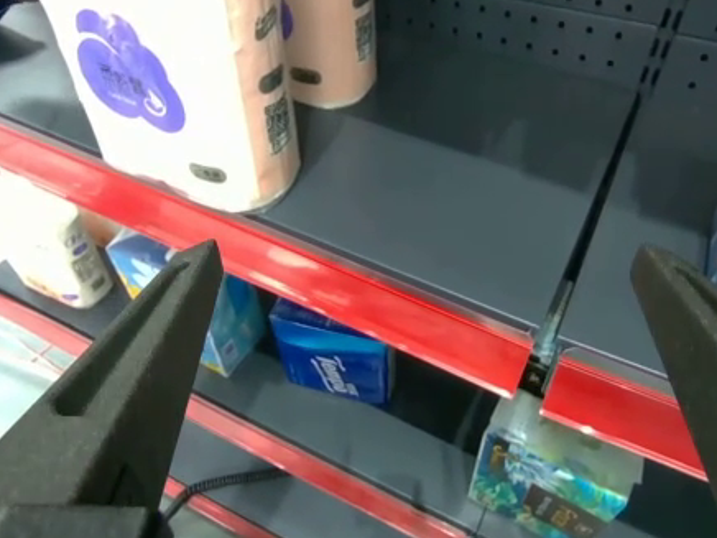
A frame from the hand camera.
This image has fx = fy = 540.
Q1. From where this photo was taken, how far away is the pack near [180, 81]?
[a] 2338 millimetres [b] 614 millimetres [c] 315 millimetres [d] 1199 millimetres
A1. [c]

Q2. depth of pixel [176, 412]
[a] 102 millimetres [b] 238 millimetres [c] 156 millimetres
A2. [a]

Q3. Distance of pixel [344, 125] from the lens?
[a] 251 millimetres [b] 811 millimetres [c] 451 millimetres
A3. [c]

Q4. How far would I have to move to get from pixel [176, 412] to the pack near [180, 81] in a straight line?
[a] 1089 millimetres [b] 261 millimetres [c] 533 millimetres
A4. [b]

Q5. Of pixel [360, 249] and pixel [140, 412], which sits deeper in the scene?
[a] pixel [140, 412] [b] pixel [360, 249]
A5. [b]

